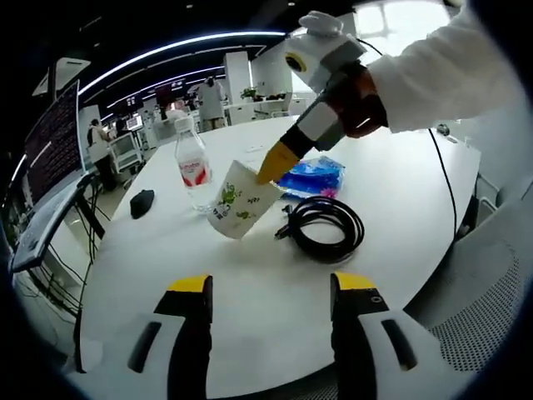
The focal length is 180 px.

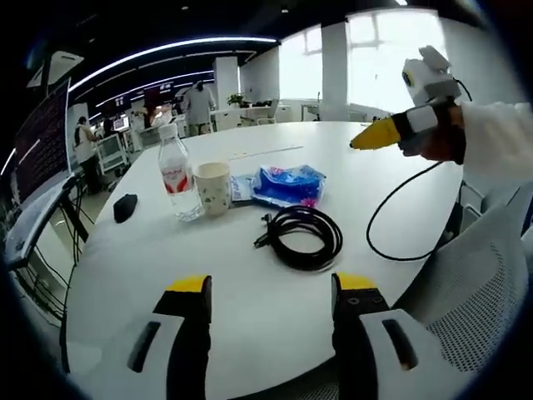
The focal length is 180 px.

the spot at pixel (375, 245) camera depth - 24 centimeters
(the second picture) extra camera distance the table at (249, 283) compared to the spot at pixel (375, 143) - 6 centimeters
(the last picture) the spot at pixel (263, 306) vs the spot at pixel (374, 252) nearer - The spot at pixel (263, 306)
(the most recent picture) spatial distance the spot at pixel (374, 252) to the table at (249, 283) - 19 centimeters
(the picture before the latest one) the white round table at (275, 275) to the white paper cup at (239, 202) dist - 10 centimeters
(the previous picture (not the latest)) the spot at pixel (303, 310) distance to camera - 16 centimeters
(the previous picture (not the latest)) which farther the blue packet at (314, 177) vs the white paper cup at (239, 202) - The blue packet
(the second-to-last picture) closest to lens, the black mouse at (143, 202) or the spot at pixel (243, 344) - The spot at pixel (243, 344)
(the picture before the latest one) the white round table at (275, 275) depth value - 20 centimeters
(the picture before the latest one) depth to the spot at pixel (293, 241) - 25 centimeters
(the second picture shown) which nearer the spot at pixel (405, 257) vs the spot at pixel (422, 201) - The spot at pixel (405, 257)
